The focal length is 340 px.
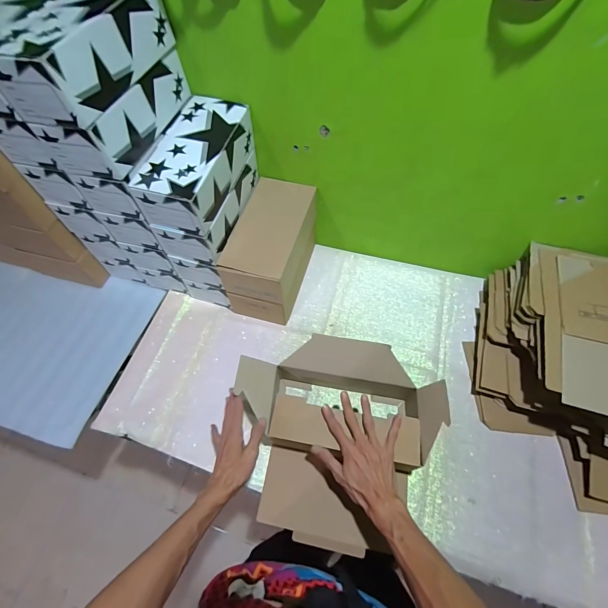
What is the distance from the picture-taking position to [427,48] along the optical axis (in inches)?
20.23

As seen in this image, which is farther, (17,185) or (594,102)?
(17,185)

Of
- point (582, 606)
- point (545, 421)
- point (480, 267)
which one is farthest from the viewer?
point (480, 267)

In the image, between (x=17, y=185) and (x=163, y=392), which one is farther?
(x=163, y=392)

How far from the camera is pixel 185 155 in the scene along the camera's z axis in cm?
59.1

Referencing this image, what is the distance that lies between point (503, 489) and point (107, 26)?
1.012 m

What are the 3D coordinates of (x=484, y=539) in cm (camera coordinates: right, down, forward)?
(31.9, 42.0, 62.9)

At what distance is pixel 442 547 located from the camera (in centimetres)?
62.2

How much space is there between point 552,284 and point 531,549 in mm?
475

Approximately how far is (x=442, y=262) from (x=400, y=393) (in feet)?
1.268

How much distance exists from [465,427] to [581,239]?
443mm

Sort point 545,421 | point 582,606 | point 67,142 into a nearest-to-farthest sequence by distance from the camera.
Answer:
1. point 67,142
2. point 582,606
3. point 545,421

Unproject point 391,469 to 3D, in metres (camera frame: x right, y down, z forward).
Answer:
(0.142, 0.274, 0.572)

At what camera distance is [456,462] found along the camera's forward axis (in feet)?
2.249

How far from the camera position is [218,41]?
1.897 ft

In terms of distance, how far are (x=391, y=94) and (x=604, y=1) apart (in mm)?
270

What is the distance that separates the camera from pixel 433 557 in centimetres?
43.7

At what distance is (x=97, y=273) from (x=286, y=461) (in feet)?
2.258

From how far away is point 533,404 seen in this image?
66.1cm

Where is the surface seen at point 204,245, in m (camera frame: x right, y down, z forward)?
(-0.193, -0.113, 0.638)

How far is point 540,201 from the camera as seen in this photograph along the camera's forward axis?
663 mm

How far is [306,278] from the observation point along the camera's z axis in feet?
2.972

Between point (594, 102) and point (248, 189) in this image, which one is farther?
point (248, 189)
